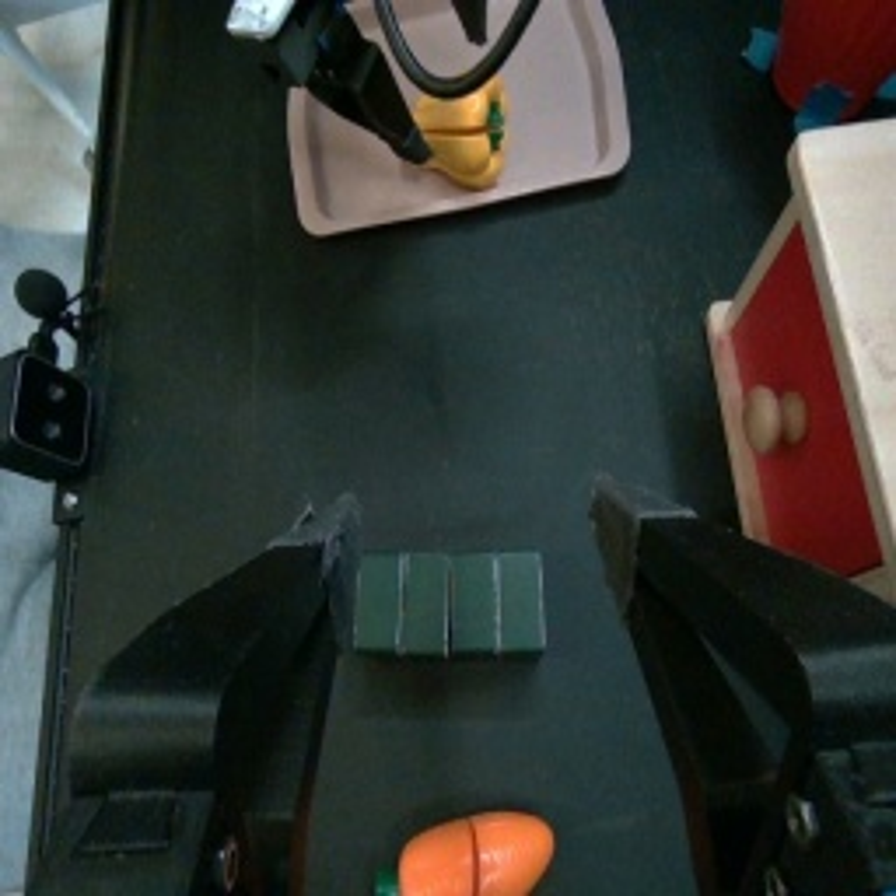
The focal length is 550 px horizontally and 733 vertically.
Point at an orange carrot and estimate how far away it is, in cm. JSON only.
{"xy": [474, 855], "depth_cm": 22.7}
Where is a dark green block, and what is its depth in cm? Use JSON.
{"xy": [456, 603], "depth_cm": 25.2}
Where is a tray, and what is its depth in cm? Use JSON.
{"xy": [351, 183], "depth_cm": 36.9}
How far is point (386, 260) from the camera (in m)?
0.352
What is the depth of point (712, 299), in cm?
32.8
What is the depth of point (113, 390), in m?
0.338
